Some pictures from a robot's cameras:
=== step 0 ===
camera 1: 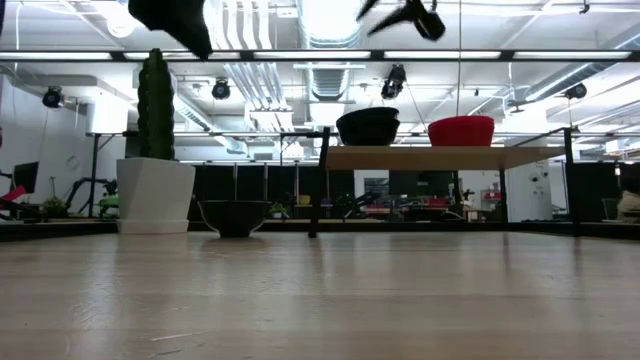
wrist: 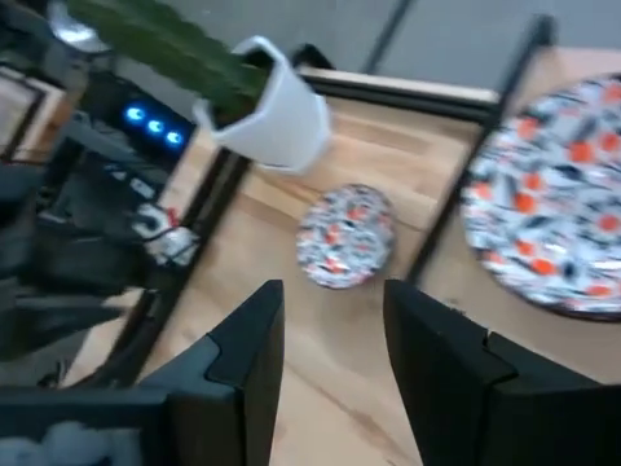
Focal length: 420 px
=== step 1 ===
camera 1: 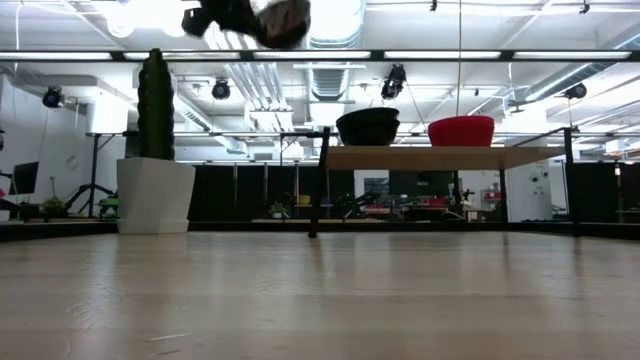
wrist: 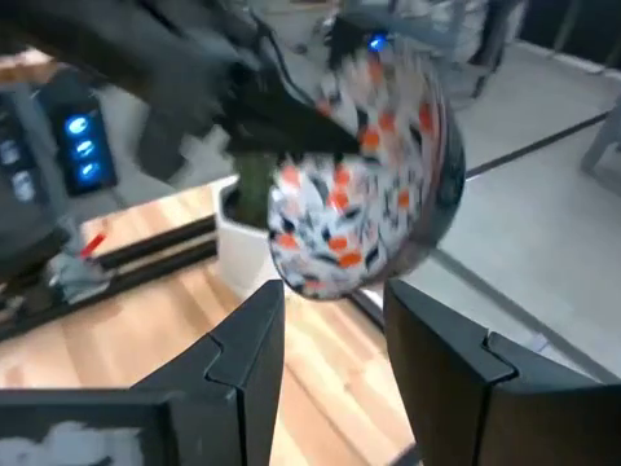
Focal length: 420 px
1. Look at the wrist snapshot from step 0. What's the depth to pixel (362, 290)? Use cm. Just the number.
49.2
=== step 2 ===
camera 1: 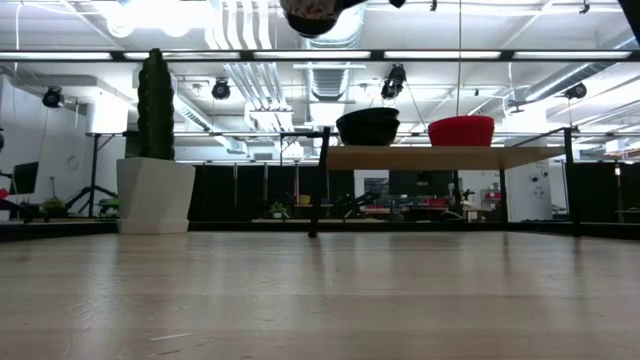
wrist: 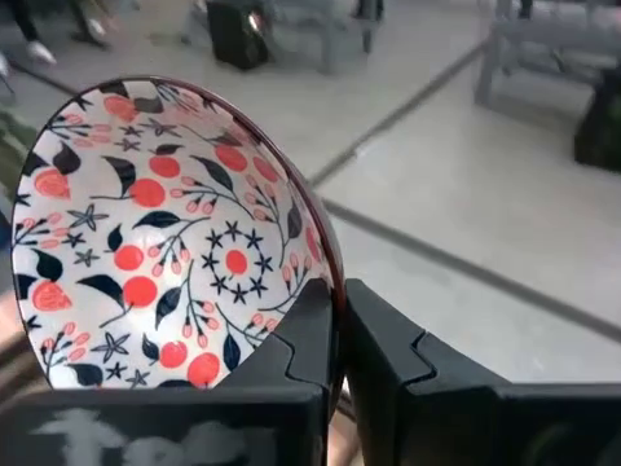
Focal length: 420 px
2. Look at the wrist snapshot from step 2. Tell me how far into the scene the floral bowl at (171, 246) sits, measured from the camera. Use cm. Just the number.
16.4
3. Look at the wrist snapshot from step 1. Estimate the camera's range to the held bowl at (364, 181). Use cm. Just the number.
24.9
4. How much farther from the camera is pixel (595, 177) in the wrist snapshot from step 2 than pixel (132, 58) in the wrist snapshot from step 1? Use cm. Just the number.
241.7
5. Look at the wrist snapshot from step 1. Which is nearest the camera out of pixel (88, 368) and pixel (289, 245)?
pixel (289, 245)
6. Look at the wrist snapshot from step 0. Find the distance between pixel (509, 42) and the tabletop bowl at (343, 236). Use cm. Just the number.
130.8
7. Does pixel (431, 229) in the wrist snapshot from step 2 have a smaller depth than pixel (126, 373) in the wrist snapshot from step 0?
No
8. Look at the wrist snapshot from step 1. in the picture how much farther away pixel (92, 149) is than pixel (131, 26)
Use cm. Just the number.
182.9
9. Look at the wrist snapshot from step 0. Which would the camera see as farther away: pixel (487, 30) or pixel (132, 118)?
pixel (132, 118)
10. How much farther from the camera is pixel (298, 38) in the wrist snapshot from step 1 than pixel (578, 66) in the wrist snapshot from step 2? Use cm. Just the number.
107.1
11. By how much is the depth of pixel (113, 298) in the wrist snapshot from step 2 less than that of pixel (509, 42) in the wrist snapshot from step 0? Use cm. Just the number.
128.0
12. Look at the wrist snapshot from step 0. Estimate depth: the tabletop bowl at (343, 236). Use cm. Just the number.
51.5
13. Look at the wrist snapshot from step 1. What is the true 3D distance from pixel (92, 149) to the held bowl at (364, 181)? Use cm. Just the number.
211.5
